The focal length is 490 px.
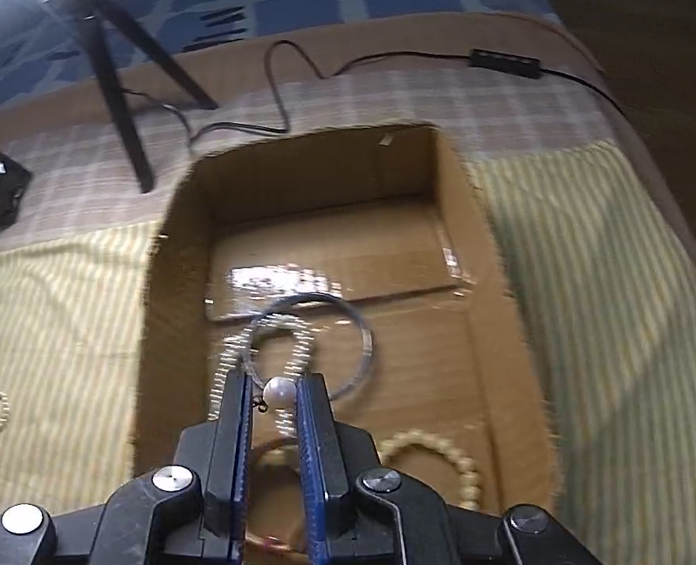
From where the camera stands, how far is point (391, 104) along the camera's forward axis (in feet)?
1.307

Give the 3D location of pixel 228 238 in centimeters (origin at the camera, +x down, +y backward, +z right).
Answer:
(-3.0, -32.4, -8.1)

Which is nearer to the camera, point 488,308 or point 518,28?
point 488,308

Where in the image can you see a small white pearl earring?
[281, 389]

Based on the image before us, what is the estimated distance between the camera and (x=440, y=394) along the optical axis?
0.257 meters

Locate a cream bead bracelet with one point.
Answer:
[451,466]

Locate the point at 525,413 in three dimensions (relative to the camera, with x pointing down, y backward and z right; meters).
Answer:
(0.058, -0.202, 0.081)

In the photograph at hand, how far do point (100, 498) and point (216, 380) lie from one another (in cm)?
10.2

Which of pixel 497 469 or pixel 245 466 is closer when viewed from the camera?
pixel 245 466

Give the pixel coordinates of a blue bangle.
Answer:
(364, 331)

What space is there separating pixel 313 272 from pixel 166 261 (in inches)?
3.58

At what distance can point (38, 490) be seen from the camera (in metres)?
0.241

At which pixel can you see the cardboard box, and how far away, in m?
(175,212), 0.274 m

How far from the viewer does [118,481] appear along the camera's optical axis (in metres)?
0.243

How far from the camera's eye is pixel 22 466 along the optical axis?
0.249 m

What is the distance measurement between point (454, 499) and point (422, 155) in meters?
0.203

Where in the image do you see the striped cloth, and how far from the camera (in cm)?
[24, 325], 30.9 cm

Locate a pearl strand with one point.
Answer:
(300,341)

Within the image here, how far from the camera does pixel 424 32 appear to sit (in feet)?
1.517

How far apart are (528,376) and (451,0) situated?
1.684 feet

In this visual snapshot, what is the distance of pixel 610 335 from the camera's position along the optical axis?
26.1 centimetres

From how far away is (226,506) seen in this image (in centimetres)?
7.4

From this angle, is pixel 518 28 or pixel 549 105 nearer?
pixel 549 105
